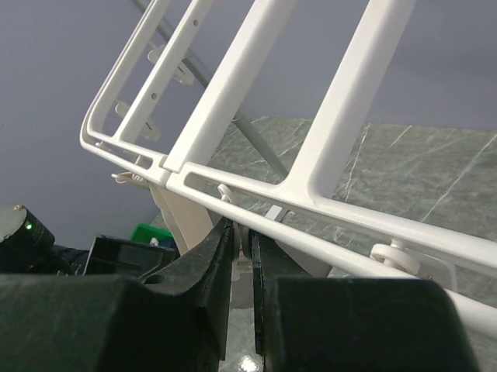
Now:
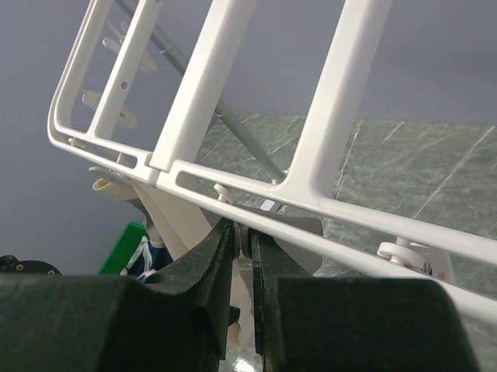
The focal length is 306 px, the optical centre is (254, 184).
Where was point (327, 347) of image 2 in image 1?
on the gripper
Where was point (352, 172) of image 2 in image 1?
[361, 175]
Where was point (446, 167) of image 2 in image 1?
[454, 171]
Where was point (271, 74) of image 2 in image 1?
[279, 78]
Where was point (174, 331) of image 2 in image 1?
on the gripper
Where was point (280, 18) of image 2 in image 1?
[291, 24]
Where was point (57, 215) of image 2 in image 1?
[67, 216]
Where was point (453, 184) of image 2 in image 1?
[461, 188]
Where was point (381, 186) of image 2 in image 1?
[390, 189]
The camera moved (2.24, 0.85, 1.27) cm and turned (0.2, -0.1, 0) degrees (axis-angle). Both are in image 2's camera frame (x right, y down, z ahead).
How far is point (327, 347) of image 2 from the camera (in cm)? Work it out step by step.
Same point in image 1: it moves with the camera, so can't triangulate
Estimated depth ≈ 2.9 cm
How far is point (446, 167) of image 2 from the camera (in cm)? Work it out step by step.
Same point in image 1: (454, 171)
Lens distortion: small
Corrected for the turn = (454, 171) rotated by (-0.2, 0.1, 0) degrees = (455, 172)
Shift in x = 455 - 446 = 9 px, too small to triangulate
Estimated depth ≈ 51.3 cm
